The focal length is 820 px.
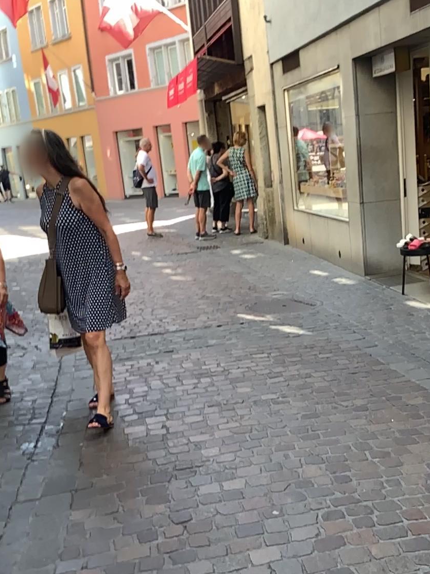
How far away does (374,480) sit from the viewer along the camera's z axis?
3415 millimetres

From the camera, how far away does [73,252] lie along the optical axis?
4.62 m

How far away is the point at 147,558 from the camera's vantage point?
9.73 feet

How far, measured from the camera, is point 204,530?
3128 mm

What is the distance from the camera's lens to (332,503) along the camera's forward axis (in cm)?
323

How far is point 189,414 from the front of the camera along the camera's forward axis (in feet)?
15.1

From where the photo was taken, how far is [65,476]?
3.90 m

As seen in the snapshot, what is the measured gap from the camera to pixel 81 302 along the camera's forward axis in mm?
4683
